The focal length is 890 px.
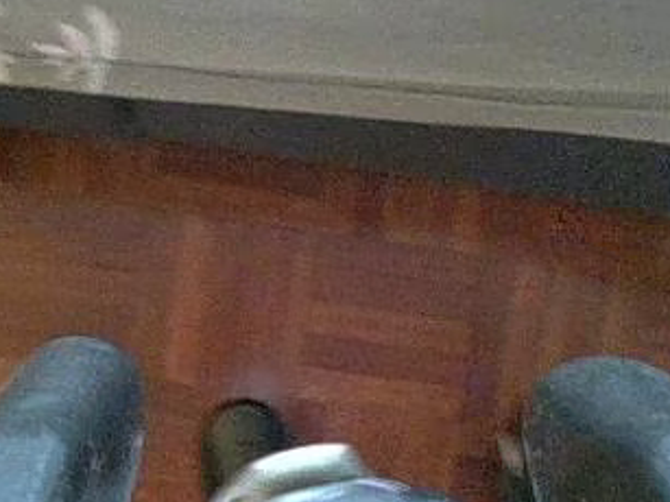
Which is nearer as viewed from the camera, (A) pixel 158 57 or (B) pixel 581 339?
(A) pixel 158 57

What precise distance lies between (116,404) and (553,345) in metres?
0.665

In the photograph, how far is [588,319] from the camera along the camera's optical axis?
73.1 cm

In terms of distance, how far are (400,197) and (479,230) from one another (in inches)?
2.71

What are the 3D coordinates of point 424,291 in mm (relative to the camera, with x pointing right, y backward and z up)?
(70, -709, -33)

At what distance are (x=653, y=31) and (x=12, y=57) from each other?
9.09 inches

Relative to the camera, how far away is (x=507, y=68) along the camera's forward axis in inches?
12.64

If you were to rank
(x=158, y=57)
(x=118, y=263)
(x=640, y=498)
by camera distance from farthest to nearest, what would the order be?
(x=118, y=263)
(x=158, y=57)
(x=640, y=498)

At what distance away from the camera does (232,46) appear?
31.9cm

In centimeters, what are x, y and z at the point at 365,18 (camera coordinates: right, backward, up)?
(0.9, -30.0, 7.6)

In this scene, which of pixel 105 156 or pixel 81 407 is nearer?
pixel 81 407

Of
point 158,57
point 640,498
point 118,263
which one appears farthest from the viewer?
point 118,263

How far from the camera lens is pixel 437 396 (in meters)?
0.702

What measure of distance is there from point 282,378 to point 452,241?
174 millimetres

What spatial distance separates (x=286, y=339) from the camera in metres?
0.687

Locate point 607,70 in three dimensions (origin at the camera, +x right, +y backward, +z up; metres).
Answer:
(0.094, -0.321, 0.062)

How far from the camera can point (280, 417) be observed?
66.5 centimetres

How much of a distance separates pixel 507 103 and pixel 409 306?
0.383 m

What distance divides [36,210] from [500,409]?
0.395 m

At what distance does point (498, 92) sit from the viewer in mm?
336

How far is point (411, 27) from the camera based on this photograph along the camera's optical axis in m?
0.302

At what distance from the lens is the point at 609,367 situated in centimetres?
9.6
